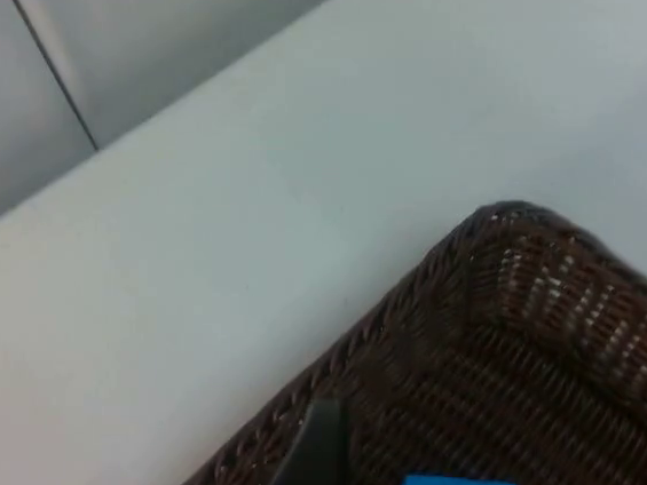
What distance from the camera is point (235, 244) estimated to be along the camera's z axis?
0.442m

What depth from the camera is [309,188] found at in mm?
460

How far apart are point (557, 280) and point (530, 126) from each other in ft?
0.490

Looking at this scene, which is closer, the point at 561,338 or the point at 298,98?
the point at 561,338

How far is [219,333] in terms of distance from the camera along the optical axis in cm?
41.6

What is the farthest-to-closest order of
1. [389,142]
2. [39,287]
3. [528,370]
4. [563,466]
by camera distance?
[389,142], [39,287], [528,370], [563,466]

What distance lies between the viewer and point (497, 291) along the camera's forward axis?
0.385 metres

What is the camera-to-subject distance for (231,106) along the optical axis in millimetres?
491

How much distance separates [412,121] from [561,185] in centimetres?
10.7

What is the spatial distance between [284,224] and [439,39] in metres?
0.186

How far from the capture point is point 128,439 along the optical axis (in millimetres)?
389

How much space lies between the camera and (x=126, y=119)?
0.513 m

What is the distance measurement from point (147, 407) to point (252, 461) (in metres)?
0.105

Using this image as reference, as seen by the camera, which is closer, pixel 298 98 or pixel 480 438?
pixel 480 438

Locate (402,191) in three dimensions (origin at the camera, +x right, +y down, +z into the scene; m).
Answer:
(0.051, -0.033, 0.457)

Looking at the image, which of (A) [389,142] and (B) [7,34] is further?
(A) [389,142]

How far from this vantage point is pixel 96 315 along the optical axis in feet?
1.390

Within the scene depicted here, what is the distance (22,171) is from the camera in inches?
18.93

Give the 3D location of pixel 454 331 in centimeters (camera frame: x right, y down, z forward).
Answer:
(7.3, 5.0, 39.1)

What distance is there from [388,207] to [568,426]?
0.168 metres

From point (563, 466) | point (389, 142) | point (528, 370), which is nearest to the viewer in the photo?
point (563, 466)

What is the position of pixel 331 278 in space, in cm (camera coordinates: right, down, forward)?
(0.5, 2.2, 43.0)

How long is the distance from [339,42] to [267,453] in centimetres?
31.2
